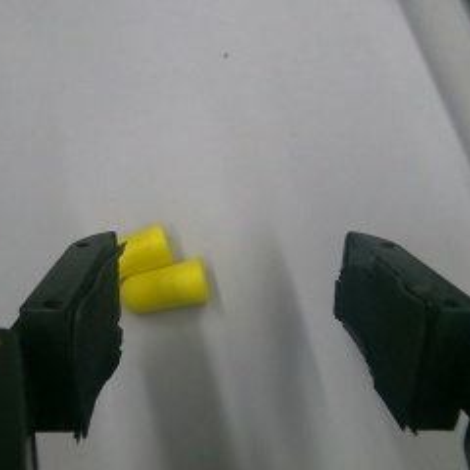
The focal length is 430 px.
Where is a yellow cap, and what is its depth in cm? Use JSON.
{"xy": [169, 288], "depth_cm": 11.8}
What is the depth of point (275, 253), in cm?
12.8
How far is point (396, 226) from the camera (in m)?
0.13
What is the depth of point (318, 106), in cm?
14.1
